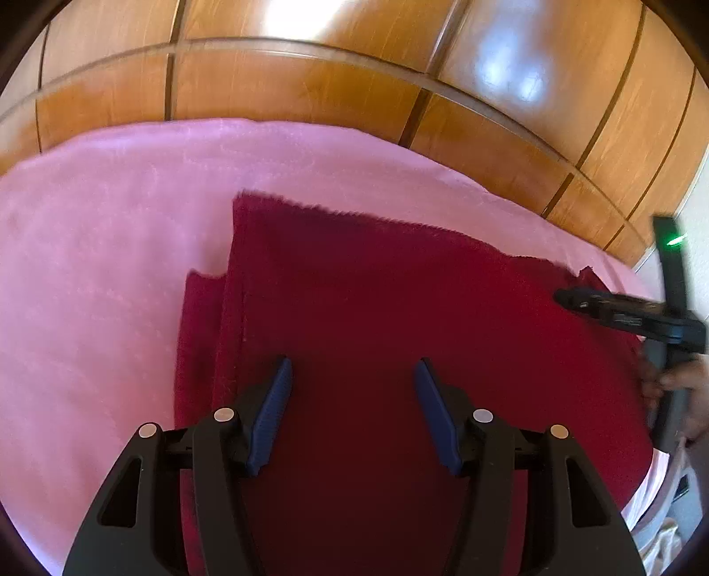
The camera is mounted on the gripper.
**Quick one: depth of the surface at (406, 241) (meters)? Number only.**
0.184

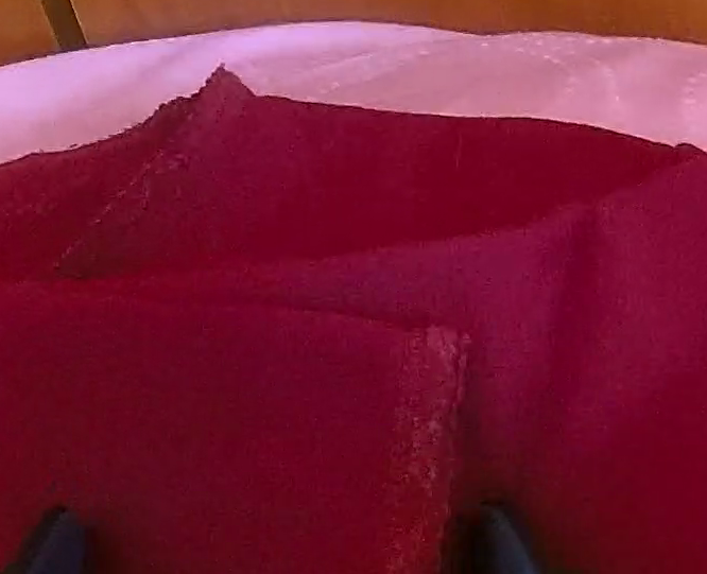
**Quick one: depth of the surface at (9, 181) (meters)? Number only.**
0.199

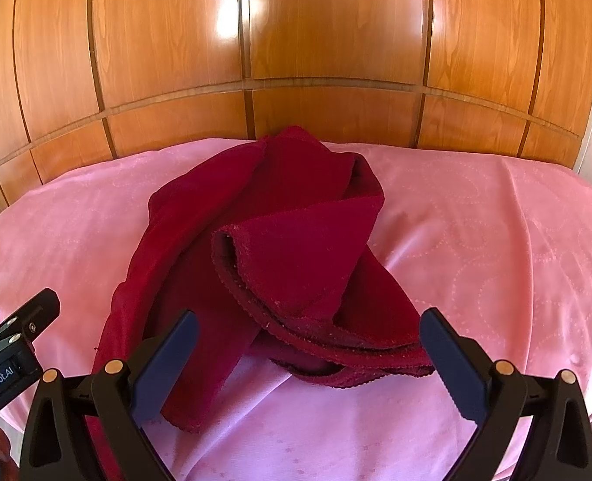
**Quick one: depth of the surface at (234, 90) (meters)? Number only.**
0.546

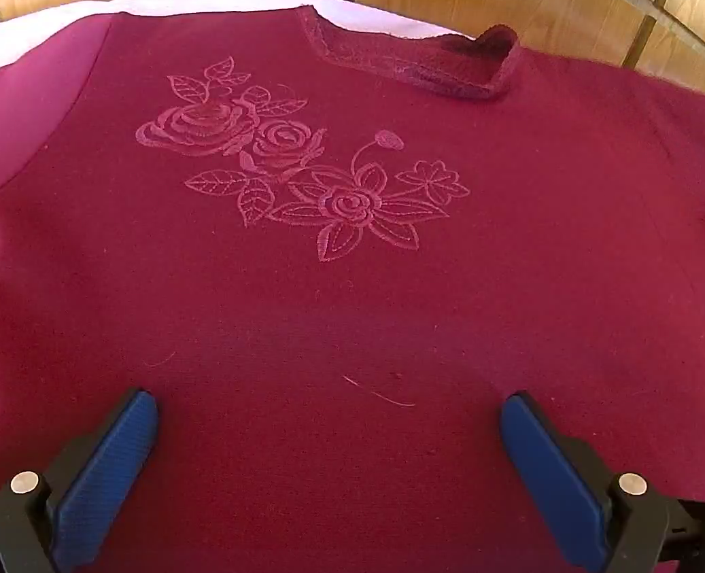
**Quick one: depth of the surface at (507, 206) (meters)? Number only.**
0.161

